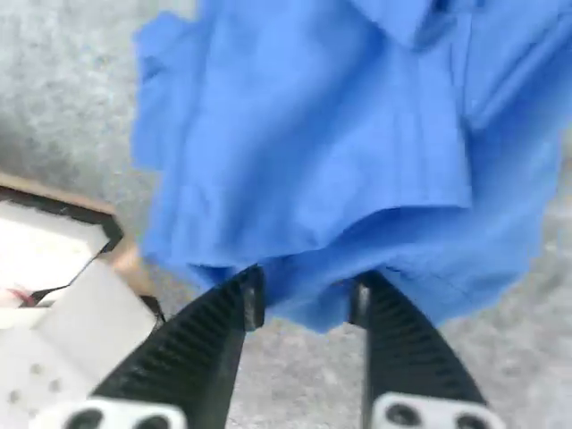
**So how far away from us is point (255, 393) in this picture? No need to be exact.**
25 centimetres

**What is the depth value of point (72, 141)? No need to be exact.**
19 centimetres

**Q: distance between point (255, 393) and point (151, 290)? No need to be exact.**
9 centimetres

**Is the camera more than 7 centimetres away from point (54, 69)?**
yes

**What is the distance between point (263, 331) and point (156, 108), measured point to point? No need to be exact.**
13 centimetres

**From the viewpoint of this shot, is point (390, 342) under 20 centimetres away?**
yes

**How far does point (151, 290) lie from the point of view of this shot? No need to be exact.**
22 centimetres

